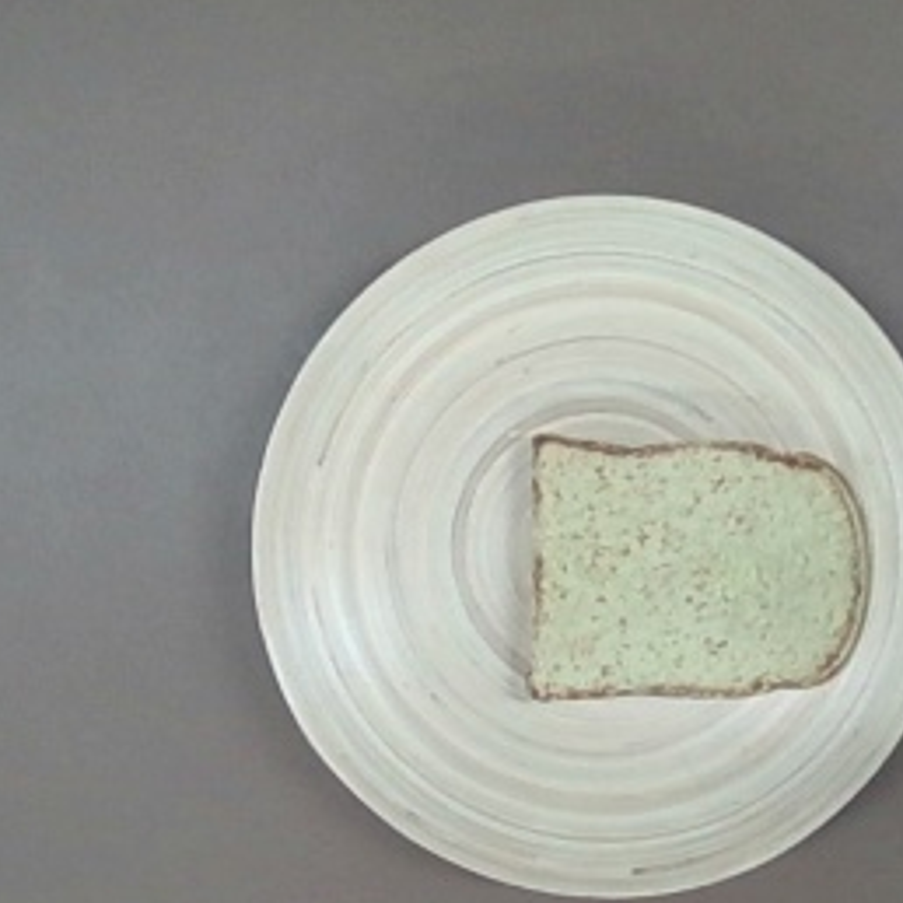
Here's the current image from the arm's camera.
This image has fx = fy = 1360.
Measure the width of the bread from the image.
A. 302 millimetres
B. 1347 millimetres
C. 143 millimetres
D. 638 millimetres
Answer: C. 143 millimetres
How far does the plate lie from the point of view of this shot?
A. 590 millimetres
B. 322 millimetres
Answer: A. 590 millimetres
